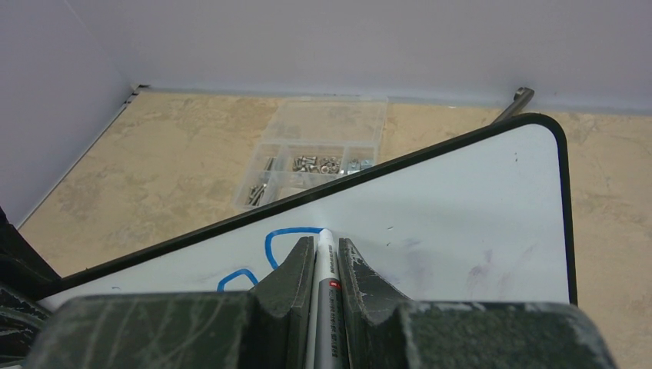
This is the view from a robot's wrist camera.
What's the z-distance of the surface at (99,81) from the camera?
Options: 39.0 cm | 74.5 cm
74.5 cm
Find the difference in distance from the camera, the surface at (447,273) versus the surface at (281,282).
Options: 23.3 cm | 10.7 cm
10.7 cm
Find the difference in distance from the camera, the surface at (125,187) versus the surface at (315,201).
Options: 41.1 cm | 24.8 cm
41.1 cm
please estimate depth for the surface at (467,231)
Options: 37.9 cm | 19.1 cm
19.1 cm
What distance is the surface at (603,170) from the camera at?
Options: 12.3 cm | 45.5 cm | 6.4 cm | 23.7 cm
45.5 cm
